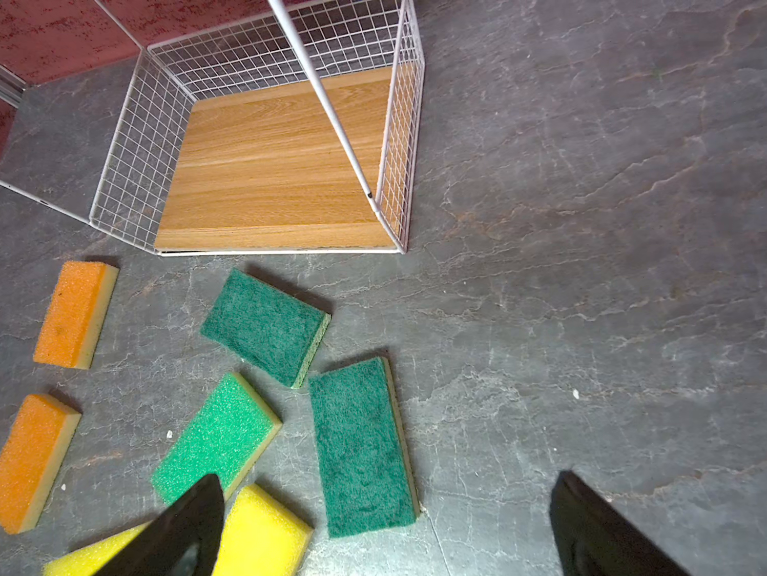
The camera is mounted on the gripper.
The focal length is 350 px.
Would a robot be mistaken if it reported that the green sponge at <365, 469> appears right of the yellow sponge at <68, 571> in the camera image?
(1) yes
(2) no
(2)
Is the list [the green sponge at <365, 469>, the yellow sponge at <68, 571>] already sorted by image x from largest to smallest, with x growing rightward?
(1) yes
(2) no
(1)
